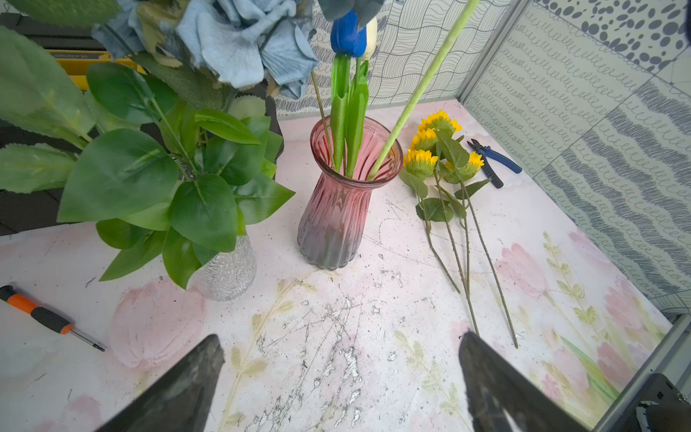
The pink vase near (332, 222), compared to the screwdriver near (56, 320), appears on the right side in the image.
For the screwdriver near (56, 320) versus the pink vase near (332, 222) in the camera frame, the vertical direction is down.
